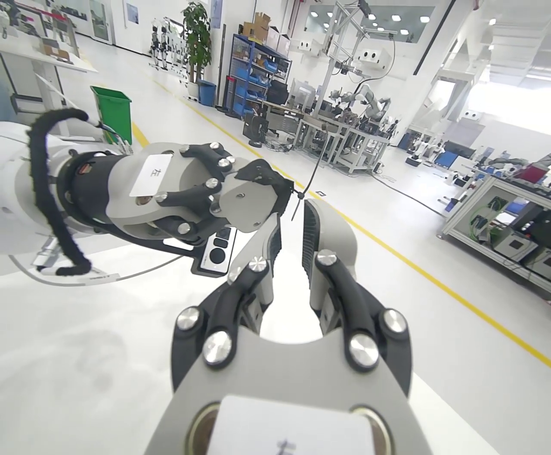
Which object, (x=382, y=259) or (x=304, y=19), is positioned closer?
(x=382, y=259)

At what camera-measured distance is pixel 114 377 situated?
0.235m

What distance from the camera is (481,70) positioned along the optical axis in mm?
4364

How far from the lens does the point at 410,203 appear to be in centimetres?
357.2

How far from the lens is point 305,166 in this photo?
3523mm

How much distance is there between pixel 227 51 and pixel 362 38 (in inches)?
110.36

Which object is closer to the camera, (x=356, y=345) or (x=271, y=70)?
(x=356, y=345)

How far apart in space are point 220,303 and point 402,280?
1.995m

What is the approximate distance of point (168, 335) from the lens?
287 mm

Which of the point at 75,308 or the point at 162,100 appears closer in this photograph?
the point at 75,308

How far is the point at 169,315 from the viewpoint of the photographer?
308 millimetres

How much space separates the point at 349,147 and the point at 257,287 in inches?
172.98

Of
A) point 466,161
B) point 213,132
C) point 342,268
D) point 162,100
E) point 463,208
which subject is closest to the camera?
point 342,268

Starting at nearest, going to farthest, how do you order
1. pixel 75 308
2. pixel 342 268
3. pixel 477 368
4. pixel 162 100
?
pixel 342 268, pixel 75 308, pixel 477 368, pixel 162 100

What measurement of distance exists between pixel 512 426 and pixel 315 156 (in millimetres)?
3962

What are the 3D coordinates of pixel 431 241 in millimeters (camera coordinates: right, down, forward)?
(1827, 383, 2508)

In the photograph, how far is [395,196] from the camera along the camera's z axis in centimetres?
367.0

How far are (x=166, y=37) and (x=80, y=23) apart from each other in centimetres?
179.4

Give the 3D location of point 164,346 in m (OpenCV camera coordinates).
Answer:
(-0.183, 0.191, 0.275)

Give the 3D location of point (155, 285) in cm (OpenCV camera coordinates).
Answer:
(-24.2, 12.8, 33.8)

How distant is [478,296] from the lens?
180.4cm

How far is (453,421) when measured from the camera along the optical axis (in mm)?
310

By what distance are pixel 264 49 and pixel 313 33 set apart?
2393mm
